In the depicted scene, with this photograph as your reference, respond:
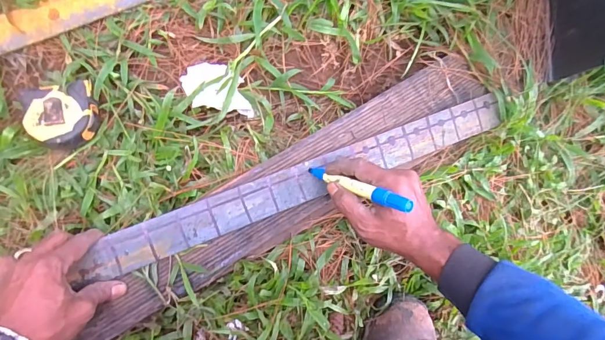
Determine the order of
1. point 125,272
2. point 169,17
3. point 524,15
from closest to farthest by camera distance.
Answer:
point 125,272
point 169,17
point 524,15

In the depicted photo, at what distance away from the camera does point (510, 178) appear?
59.4 cm

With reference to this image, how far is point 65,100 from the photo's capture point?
0.466 metres

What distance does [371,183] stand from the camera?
411 mm

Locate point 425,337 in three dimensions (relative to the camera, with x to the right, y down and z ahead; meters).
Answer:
(0.169, 0.231, 0.525)

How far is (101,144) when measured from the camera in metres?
0.500

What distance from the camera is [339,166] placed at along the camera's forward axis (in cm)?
44.0

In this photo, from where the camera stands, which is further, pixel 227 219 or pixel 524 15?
pixel 524 15

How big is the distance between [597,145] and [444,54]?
0.312m

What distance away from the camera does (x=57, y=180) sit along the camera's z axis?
18.64 inches

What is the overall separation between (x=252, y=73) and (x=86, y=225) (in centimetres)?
30.0

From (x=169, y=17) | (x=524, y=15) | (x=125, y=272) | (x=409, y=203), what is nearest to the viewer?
(x=409, y=203)

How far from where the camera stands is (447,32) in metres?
0.550

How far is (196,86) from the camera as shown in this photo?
516 millimetres

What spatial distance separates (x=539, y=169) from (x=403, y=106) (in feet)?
0.792

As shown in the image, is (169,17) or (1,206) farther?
(169,17)

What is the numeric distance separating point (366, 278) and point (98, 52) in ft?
1.535

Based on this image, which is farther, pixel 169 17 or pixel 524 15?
pixel 524 15

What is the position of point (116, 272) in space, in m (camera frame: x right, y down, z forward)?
(-0.218, 0.121, 0.450)

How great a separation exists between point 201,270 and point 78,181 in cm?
19.0

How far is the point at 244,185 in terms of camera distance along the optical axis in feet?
1.595

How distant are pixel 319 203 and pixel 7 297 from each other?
13.63 inches

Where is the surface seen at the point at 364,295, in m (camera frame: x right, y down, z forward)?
(0.089, 0.179, 0.548)
